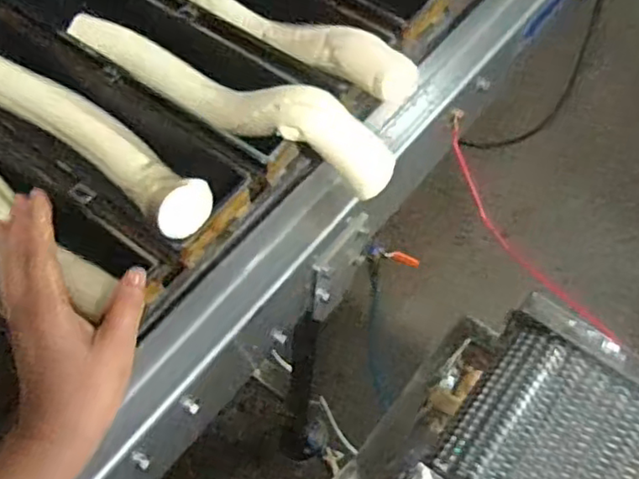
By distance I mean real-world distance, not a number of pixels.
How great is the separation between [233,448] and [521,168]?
3.145ft

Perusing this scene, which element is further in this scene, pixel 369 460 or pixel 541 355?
pixel 369 460

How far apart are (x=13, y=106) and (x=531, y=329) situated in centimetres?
54.2

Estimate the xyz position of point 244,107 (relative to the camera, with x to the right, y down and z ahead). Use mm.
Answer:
(-71, -122, 587)

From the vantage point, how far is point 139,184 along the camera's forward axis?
54.7 centimetres

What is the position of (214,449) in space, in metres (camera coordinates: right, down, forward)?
(-0.221, 0.436, 1.279)

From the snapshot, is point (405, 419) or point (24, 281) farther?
point (405, 419)

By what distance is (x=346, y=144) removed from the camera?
0.567 metres

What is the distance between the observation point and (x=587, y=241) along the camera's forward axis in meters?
1.603

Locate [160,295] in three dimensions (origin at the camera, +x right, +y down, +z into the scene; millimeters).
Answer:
(-132, 46, 507)

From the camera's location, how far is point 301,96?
550 millimetres

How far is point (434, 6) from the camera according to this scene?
68.6 centimetres

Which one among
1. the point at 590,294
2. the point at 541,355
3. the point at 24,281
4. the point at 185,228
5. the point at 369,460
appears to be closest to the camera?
the point at 24,281

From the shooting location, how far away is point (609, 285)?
1599mm

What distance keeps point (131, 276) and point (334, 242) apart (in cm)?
26.6

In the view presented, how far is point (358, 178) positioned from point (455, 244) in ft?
3.368

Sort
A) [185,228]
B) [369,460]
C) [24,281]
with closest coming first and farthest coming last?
[24,281] → [185,228] → [369,460]

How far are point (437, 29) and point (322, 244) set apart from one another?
274 millimetres

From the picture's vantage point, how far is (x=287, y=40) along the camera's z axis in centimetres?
62.7

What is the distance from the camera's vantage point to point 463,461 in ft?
1.720

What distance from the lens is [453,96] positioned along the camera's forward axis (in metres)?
0.707

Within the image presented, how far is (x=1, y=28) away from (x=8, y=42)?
0.054 feet
